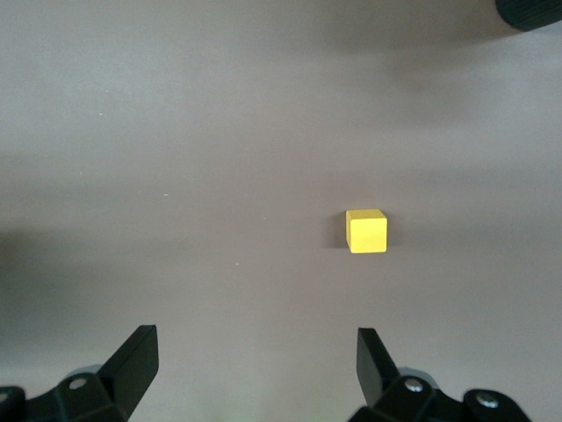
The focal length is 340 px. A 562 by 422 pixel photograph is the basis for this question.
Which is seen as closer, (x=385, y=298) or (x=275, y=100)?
(x=275, y=100)

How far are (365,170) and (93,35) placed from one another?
415 mm

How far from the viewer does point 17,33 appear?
1.495 ft

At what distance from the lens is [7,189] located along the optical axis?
1.706 feet

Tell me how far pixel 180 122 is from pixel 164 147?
1.71 inches

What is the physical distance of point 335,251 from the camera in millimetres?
526

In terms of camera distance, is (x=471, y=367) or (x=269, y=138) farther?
(x=471, y=367)

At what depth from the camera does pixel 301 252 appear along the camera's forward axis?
20.83 inches

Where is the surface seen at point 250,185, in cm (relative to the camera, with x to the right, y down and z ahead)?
(-4.8, -4.0, 50.2)

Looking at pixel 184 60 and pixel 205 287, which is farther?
pixel 205 287

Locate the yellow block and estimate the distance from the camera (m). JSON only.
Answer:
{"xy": [366, 230], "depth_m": 0.462}

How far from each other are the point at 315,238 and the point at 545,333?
41.1cm

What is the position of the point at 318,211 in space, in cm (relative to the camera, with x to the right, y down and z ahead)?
(5.2, -0.1, 50.9)

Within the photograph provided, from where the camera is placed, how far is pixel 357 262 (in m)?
0.530

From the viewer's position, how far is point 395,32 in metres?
0.435

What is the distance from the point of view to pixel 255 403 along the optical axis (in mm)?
619

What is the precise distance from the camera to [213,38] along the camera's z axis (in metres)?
0.447

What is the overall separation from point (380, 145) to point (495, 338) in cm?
38.0
